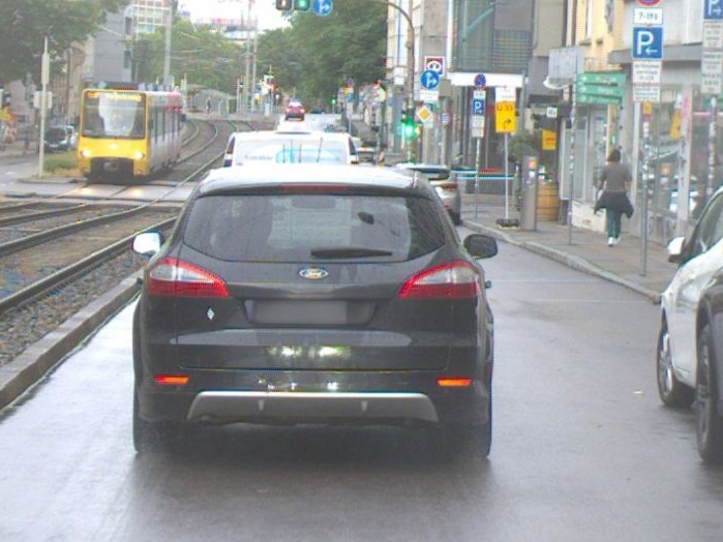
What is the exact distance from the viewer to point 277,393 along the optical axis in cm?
1660

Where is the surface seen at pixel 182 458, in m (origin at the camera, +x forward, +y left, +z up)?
(17.13, 0.86, -0.90)

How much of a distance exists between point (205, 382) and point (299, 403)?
1.57ft

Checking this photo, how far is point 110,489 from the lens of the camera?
1656 centimetres

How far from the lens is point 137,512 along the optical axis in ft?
48.9

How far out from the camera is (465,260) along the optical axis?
1666 cm

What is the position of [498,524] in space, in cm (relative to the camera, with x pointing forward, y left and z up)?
(1495, -57, -106)

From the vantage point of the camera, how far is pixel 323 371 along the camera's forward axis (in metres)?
16.6

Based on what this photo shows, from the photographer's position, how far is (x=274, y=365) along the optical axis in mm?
16574

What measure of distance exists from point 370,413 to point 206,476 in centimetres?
82

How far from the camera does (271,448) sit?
16493 millimetres

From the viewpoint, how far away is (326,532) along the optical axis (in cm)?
1454

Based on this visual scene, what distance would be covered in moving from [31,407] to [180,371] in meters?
4.26

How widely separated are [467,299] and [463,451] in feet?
2.35

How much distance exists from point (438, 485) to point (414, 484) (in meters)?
0.11

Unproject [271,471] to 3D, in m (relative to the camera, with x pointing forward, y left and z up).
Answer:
(16.79, 0.42, -0.94)

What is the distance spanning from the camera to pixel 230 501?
1585cm
